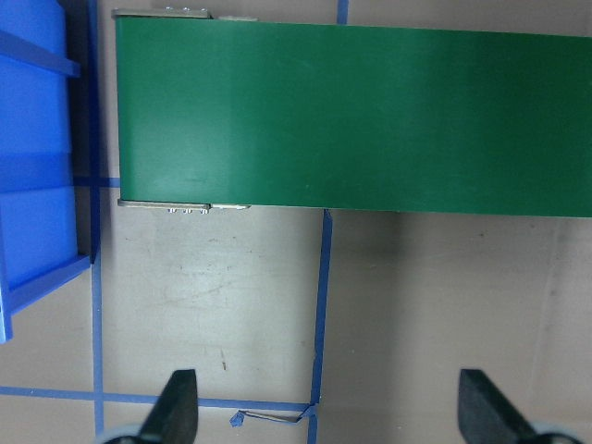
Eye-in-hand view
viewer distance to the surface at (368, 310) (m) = 0.46
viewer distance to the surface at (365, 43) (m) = 0.35
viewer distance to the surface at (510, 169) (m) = 0.37
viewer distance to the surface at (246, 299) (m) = 0.46
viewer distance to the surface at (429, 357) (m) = 0.47
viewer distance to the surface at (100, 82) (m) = 0.42
